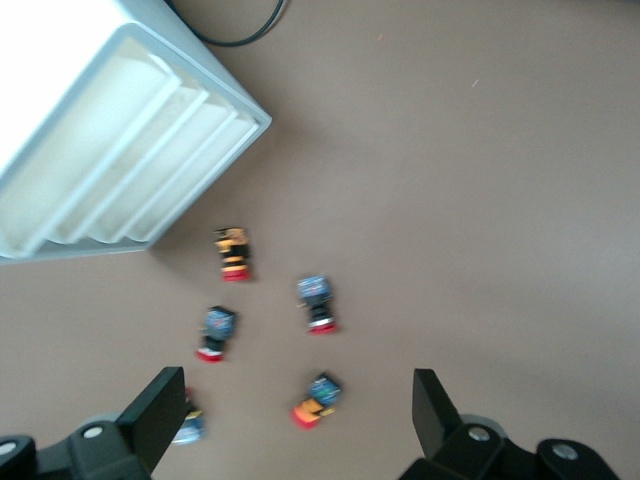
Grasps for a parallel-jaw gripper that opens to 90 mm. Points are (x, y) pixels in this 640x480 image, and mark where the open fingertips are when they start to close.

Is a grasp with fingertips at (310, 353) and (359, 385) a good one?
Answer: No

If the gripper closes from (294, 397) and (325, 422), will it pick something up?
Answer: Yes

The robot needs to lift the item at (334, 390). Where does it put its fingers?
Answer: [[304, 387], [339, 414]]

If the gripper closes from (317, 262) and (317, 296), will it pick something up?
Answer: No

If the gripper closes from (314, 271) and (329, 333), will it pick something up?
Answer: Yes

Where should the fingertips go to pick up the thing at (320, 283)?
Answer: [[302, 306], [338, 299]]

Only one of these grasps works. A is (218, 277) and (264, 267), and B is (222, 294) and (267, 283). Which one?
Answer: A

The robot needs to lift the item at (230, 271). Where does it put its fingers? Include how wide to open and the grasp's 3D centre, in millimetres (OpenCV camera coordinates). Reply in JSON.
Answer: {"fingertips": [[219, 252], [256, 254]], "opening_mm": 59, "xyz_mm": [-125, 14, 566]}

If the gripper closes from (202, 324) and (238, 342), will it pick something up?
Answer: Yes

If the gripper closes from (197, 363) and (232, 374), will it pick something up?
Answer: No

